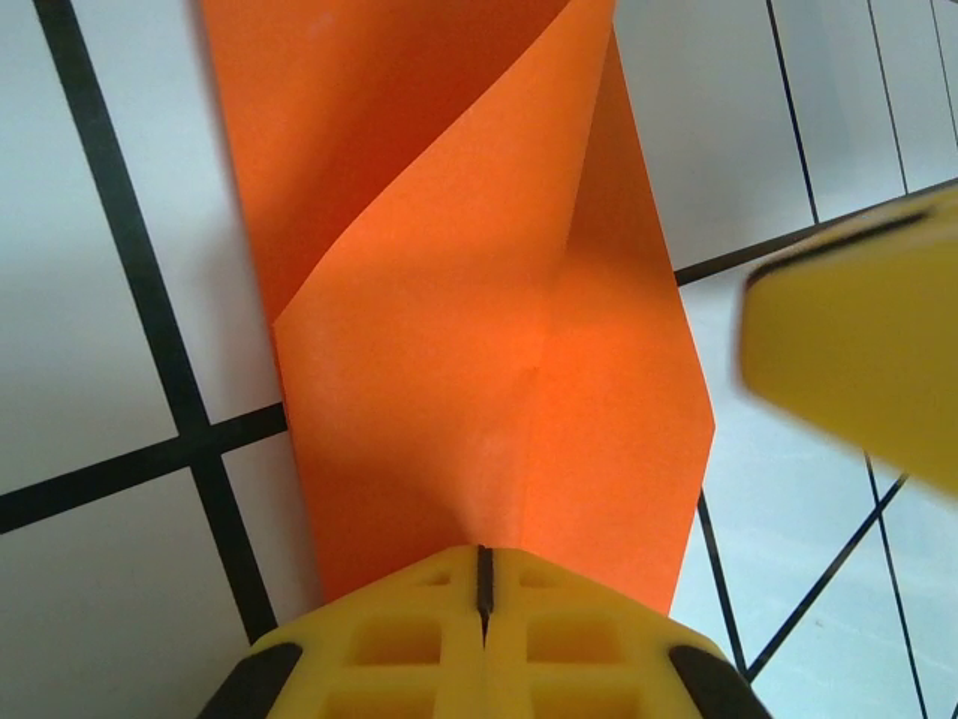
Quick one: fingertip distance to the orange paper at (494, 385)? In centimetres, please. Use a full sentence.
Answer: The distance from the fingertips to the orange paper is 3.1 centimeters.
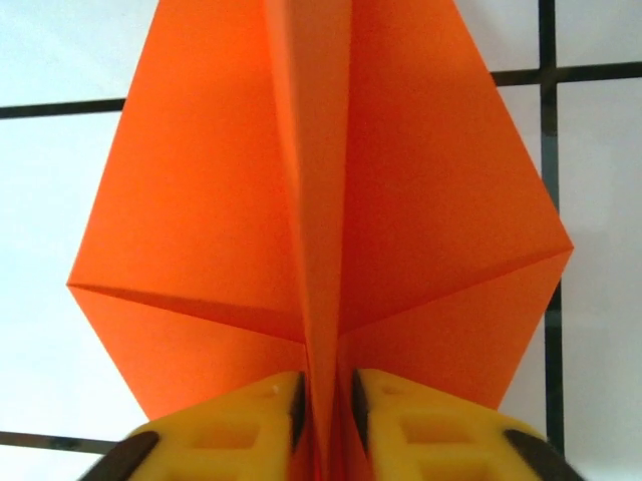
Quick one: fingertip distance to the orange paper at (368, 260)? In centimetres, please. Use a full sentence.
Answer: The distance from the fingertips to the orange paper is 3.2 centimeters.
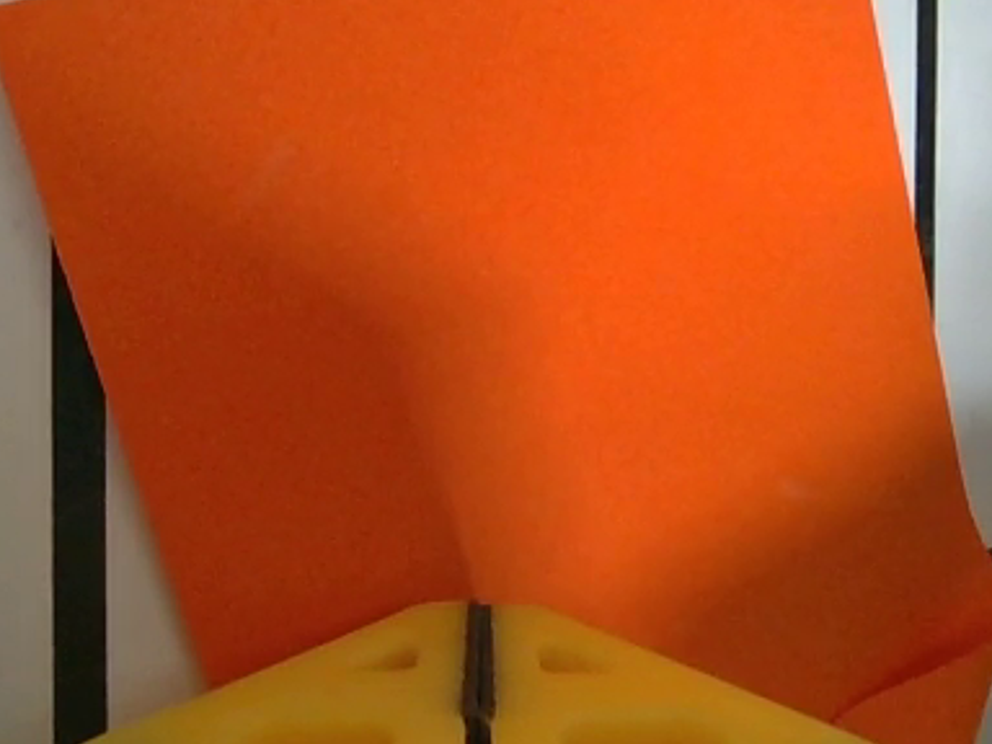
Quick one: fingertip distance to the paper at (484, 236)? In centimetres, please. Use a full sentence.
Answer: The distance from the fingertips to the paper is 3.8 centimeters.
